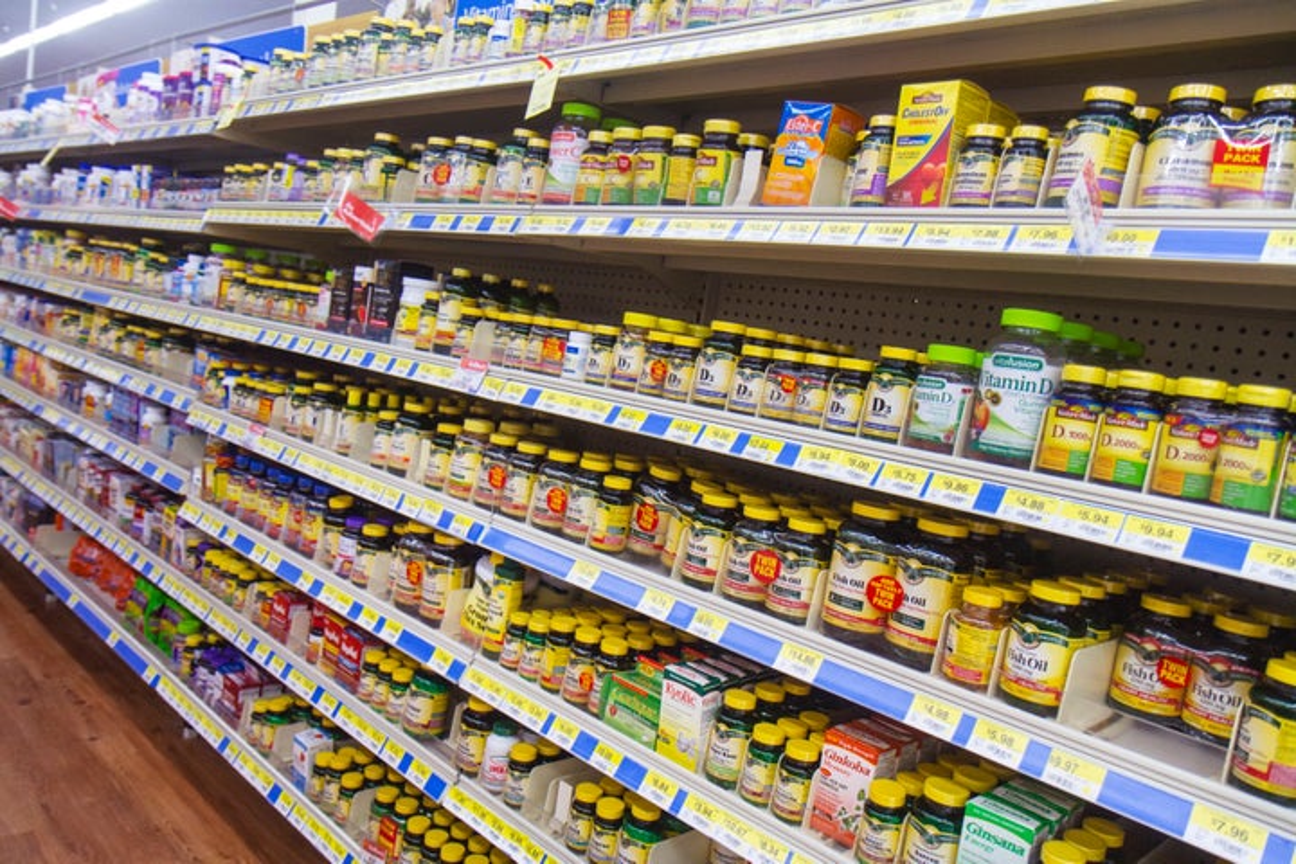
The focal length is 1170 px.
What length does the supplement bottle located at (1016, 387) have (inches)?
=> roughly 5.9 in
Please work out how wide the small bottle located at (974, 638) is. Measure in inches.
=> roughly 2.0 in
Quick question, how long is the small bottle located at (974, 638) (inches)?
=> roughly 3.9 in
